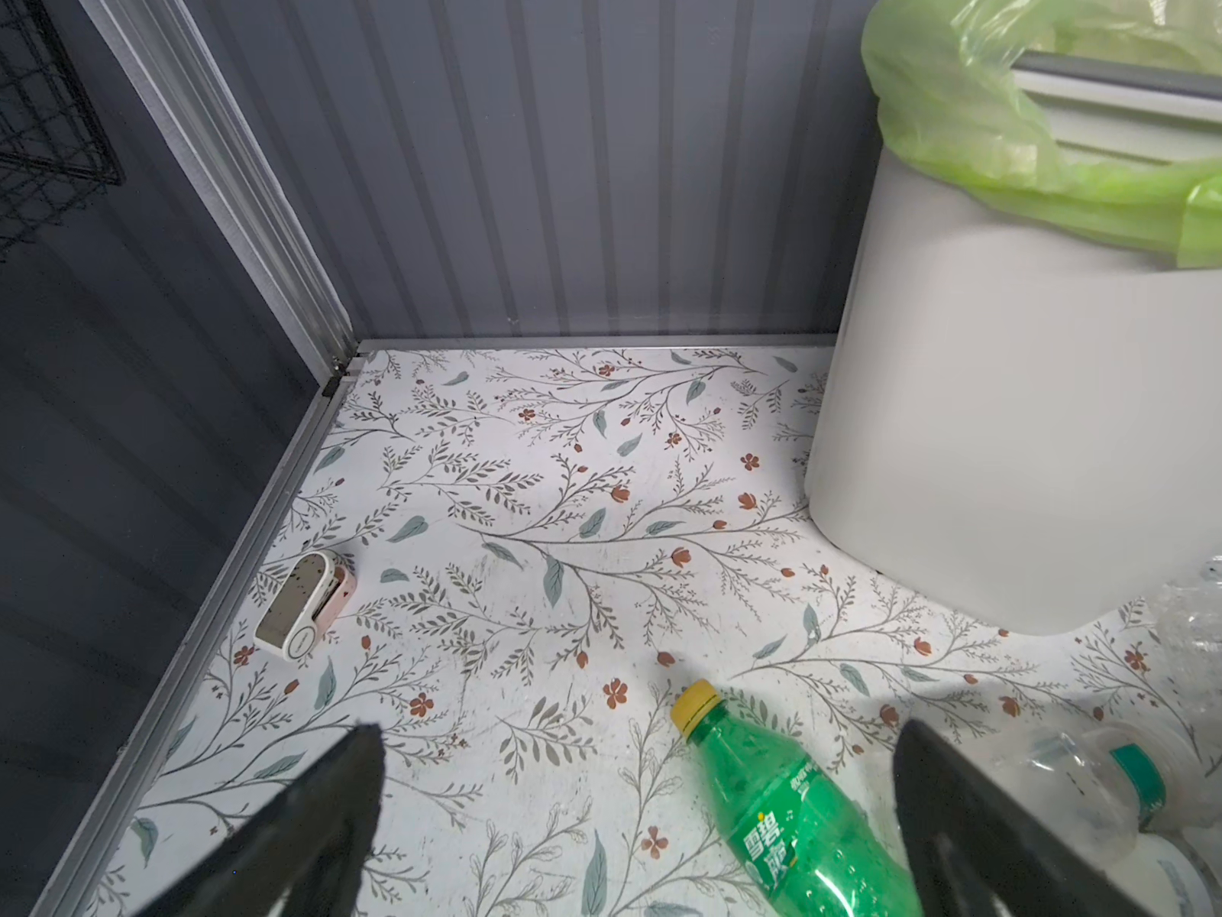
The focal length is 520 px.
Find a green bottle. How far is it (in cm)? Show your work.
Position in the image: (773, 825)
Edges: (734, 853), (832, 780)
Apparent size = √((832 - 734)² + (853 - 780)²) = 122 px
Actual size ≈ 5.8 cm
Depth = focal length × actual size / apparent size = 520 × 5.8 / 122 = 24.7 cm
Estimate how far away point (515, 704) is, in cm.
33.7
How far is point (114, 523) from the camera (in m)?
0.37
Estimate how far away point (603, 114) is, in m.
0.43
